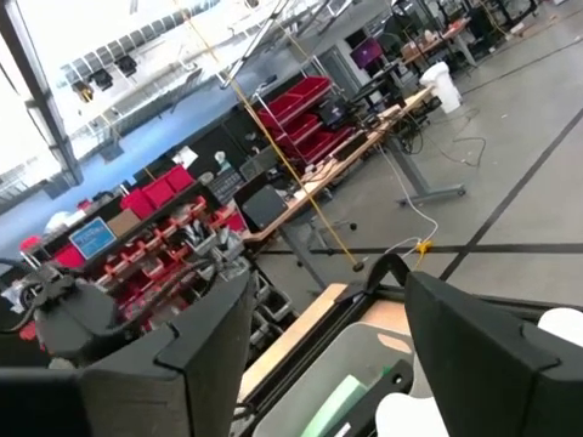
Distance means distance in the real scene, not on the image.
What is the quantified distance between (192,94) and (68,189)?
6.202 ft

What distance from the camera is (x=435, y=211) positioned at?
311.0 centimetres

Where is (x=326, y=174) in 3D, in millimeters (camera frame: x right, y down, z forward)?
(237, -305, 2716)

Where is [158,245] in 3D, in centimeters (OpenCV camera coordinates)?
(-74.1, 15.2, 218.7)

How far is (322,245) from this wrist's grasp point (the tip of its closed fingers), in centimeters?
380.1

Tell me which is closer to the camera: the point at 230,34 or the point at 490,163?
the point at 490,163

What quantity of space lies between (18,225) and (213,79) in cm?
285.1

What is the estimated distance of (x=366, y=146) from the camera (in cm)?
276.4

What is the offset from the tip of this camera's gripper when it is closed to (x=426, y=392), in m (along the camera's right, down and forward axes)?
(0.122, 0.151, 0.272)

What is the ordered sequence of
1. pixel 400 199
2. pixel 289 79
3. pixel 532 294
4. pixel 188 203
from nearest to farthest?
pixel 532 294 < pixel 188 203 < pixel 400 199 < pixel 289 79

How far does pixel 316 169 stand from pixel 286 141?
1388 millimetres

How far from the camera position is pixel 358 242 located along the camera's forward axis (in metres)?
3.576

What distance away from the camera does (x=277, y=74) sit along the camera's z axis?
511.1cm

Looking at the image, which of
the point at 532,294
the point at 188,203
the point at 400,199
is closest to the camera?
the point at 532,294

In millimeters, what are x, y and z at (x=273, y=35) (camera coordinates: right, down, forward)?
(-228, -2350, 5054)

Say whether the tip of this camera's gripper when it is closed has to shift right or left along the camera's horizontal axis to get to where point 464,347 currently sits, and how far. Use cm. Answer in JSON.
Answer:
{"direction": "right", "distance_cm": 2.3}

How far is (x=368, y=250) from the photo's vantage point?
3.290 m

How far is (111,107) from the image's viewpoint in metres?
4.388

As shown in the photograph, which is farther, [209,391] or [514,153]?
[514,153]

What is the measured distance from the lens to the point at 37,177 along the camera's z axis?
4.396m

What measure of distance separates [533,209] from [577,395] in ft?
8.711

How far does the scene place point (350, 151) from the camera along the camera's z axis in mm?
2900

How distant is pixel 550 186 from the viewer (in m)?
2.403

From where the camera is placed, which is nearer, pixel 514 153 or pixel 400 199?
pixel 514 153

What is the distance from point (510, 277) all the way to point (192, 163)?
12.790ft

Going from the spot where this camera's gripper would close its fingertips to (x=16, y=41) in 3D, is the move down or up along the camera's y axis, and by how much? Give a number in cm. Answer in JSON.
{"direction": "up", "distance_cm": 95.5}

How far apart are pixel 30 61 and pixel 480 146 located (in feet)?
11.695
